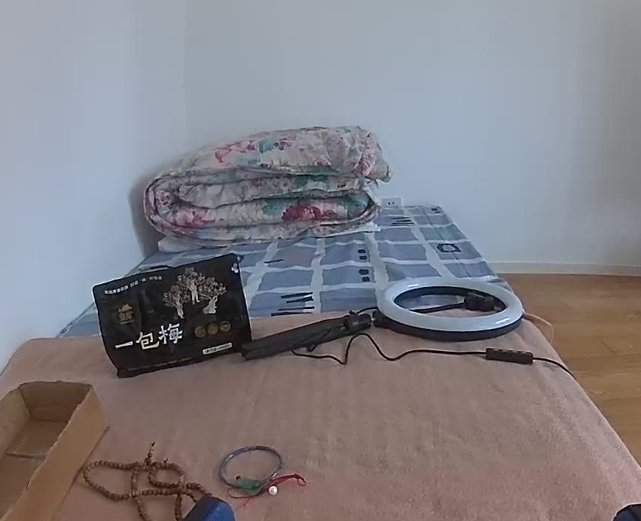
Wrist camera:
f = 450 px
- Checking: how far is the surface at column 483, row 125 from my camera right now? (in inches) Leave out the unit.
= 66.4
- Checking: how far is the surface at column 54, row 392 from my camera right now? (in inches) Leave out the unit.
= 21.2
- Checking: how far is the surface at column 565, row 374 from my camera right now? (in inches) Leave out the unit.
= 22.0
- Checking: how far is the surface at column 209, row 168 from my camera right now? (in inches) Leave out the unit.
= 51.3
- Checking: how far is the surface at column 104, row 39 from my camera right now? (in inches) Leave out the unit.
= 43.5
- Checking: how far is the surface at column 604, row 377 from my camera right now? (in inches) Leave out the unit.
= 41.1
